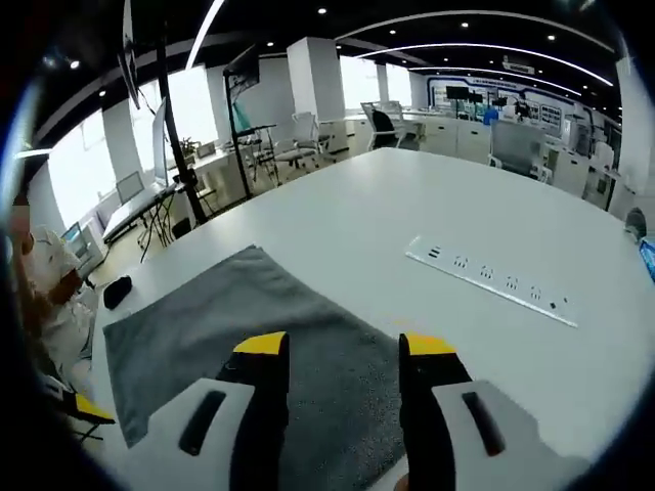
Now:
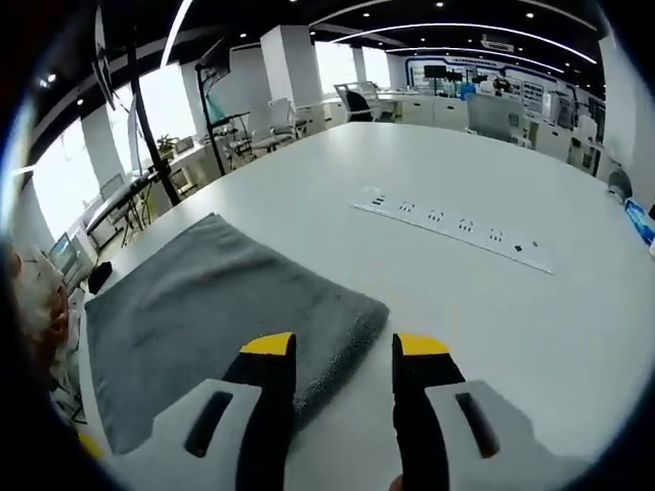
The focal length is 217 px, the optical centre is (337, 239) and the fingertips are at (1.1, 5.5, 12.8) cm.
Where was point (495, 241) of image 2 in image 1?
[535, 299]
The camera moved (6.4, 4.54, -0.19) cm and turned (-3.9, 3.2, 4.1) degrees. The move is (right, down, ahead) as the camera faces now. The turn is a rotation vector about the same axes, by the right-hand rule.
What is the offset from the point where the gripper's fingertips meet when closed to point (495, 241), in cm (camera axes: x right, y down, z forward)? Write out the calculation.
Same point in image 1: (535, 299)
Lens distortion: too large to triangulate
Depth ≈ 20.3 cm
Right of the camera ≈ 18.4 cm
Down from the camera ≈ 0.3 cm
Offset = (right, down, depth) - fingertips = (18.4, 0.3, 20.3) - (1.1, 5.5, 12.8) = (17.3, -5.2, 7.5) cm
Is that point where the fingertips would close? no
